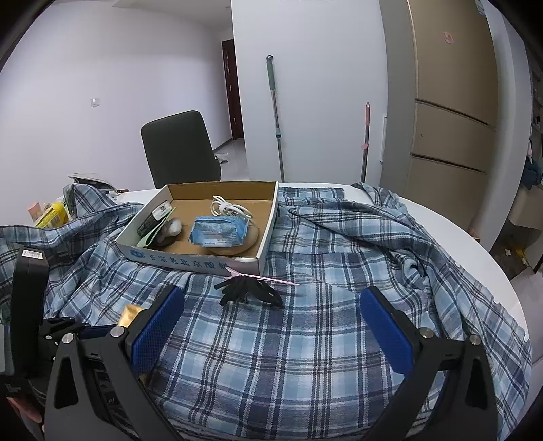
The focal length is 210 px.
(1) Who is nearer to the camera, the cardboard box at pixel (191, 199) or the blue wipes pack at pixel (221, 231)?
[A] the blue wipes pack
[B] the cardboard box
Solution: [A]
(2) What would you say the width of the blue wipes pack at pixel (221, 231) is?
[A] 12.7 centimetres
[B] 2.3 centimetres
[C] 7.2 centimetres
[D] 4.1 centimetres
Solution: [D]
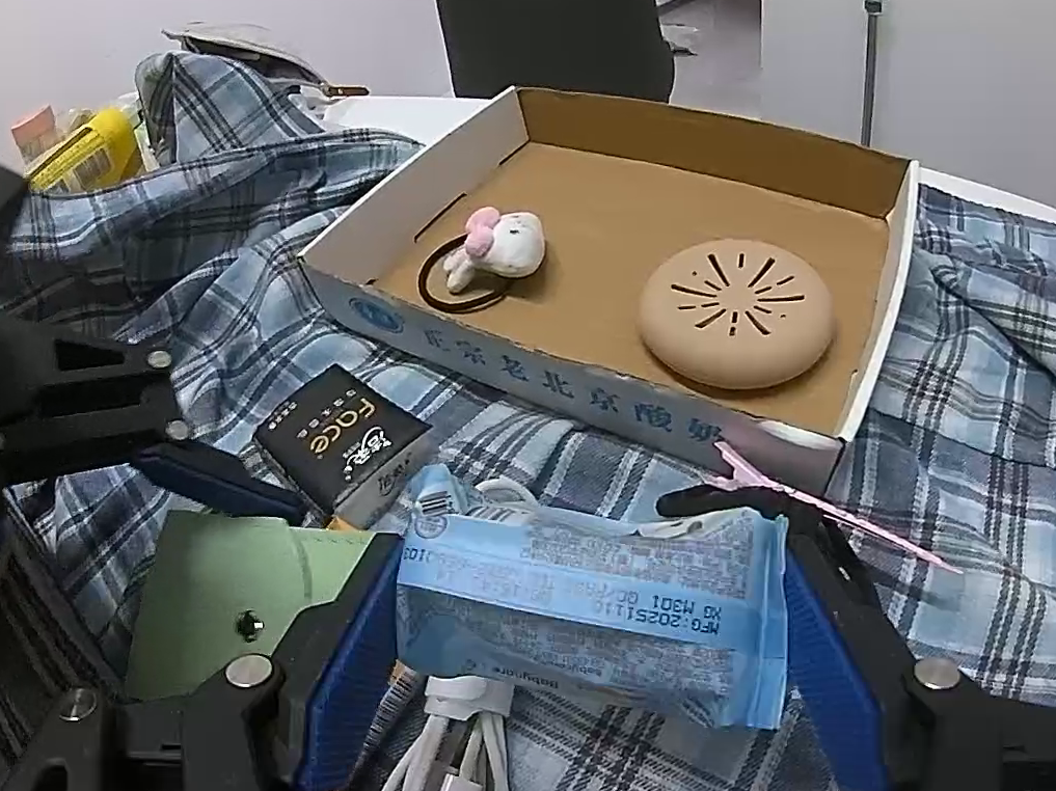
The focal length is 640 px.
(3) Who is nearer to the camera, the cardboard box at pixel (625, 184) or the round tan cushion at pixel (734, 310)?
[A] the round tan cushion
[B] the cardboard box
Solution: [A]
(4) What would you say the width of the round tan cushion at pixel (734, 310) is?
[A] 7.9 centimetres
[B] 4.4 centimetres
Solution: [A]
